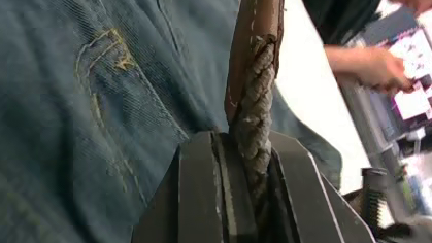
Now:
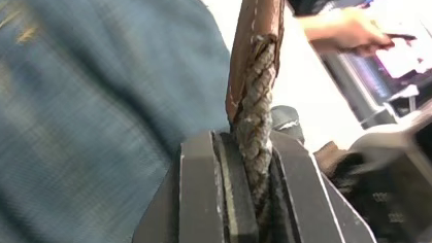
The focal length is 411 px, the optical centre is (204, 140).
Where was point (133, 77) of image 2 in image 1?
[198, 110]
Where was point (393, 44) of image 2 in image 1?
[413, 89]
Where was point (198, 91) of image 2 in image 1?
hidden
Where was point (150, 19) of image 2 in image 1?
[216, 50]
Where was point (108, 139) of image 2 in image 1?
hidden
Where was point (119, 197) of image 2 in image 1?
hidden
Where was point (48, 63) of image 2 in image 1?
[137, 94]
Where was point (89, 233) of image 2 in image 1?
out of view
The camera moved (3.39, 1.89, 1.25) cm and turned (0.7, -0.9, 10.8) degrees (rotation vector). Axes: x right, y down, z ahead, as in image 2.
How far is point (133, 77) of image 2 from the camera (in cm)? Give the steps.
Same point in image 1: (198, 110)
Lens distortion: small
Without the rotation = (198, 110) rotated by (-0.7, 0.9, -10.8) degrees = (199, 116)
Parallax in x = 199 - 133 = 66 px
Pixels from centre = 199 - 204 = -5 px
Depth = (focal length × move right - pixels from centre × move ahead) / parallax = (411 × 3.39 - (-5) × 1.25) / 66 = (1393.29 - (-6.25)) / 66 = 1399.54 / 66 = 21.2 cm
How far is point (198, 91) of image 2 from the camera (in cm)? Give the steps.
Same point in image 1: hidden, so can't triangulate
Estimated depth ≈ 24.9 cm
